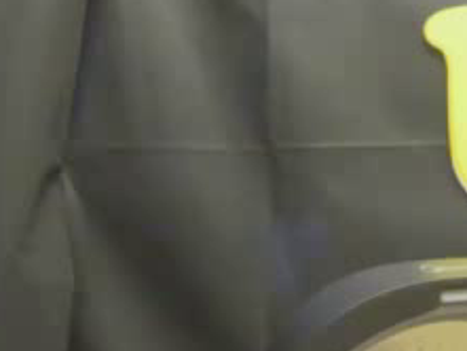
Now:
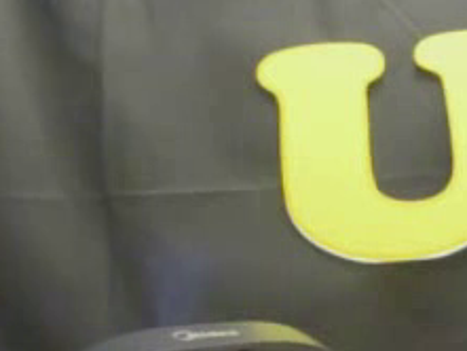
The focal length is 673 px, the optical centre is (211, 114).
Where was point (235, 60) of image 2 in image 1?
[401, 17]
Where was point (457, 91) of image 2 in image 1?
out of view
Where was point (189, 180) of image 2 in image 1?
[357, 135]
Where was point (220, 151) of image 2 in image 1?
[387, 106]
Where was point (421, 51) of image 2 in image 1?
out of view
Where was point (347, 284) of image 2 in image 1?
out of view
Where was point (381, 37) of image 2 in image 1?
out of view
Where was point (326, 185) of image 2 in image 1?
out of view
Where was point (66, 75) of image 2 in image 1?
[231, 28]
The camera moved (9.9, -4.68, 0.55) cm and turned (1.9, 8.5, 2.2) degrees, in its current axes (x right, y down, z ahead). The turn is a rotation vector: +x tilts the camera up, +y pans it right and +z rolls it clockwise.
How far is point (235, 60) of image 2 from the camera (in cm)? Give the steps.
Match in image 1: (401, 17)
Lens distortion: too large to triangulate
Depth by eye ≈ 97.6 cm
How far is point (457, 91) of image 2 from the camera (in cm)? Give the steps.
Match in image 1: out of view, so can't triangulate
Depth by eye ≈ 86.1 cm
